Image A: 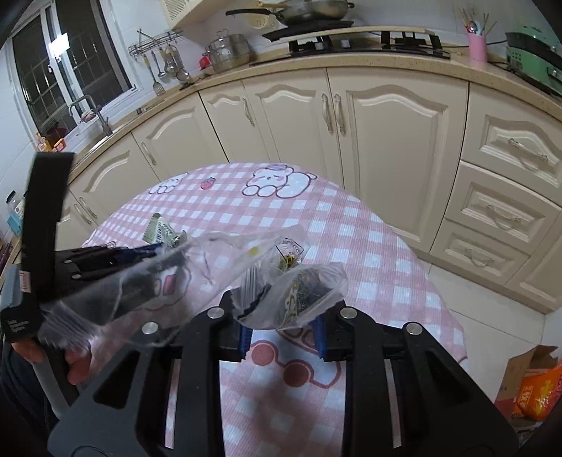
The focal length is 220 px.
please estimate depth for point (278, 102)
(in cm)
71.6 cm
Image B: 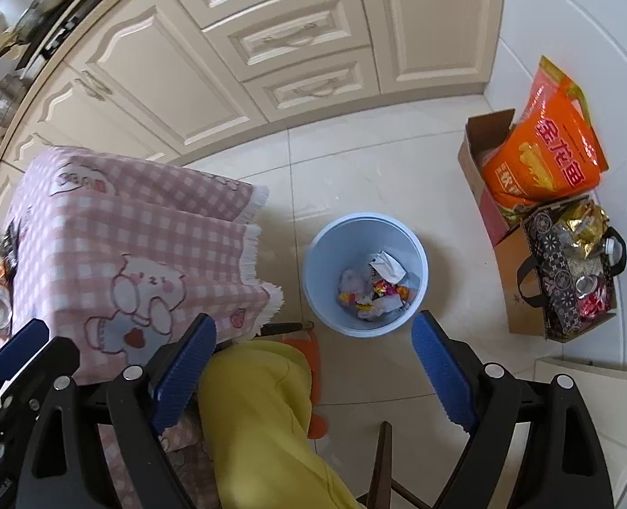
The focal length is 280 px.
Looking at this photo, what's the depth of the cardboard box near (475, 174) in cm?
61.6 cm
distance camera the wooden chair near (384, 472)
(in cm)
43.0 cm
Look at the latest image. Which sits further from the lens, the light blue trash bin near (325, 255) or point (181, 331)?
The light blue trash bin near (325, 255)
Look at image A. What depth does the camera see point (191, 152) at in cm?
109.6 cm
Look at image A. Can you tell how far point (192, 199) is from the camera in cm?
26.4 cm
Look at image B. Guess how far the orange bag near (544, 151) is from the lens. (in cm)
43.4 cm
